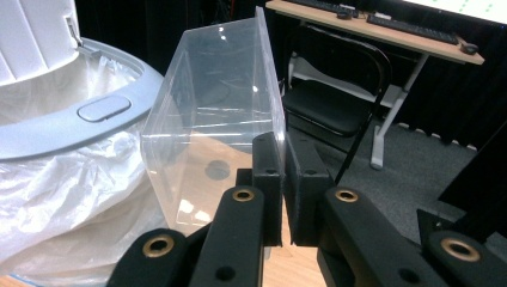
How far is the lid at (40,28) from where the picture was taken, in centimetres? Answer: 27.5 centimetres
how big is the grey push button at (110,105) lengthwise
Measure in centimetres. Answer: 3.8 centimetres
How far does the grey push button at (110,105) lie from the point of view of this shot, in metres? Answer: 0.212 metres
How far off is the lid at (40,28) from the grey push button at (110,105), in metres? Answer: 0.157 metres
